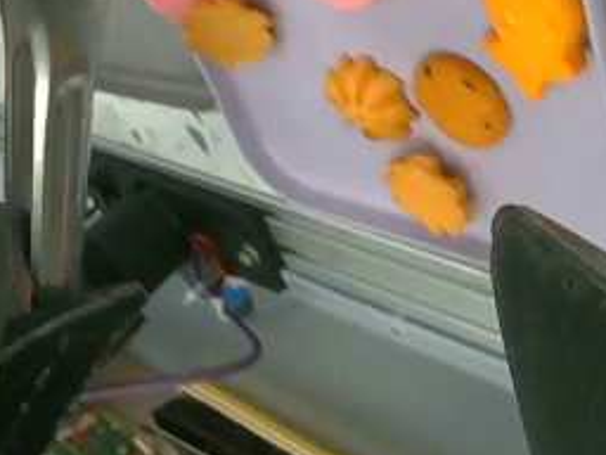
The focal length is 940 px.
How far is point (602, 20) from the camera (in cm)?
29.0
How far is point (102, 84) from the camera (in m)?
0.589
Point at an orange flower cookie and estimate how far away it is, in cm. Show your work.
Position in the image: (368, 93)
Edge pixels: (336, 63), (407, 133)
Size in pixels = √((407 - 336)² + (133 - 63)²) = 100 px
True size ≈ 4.2 cm
Depth = focal length × true size / size in pixels = 940 × 4.2 / 100 = 39.5 cm
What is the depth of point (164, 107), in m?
0.562
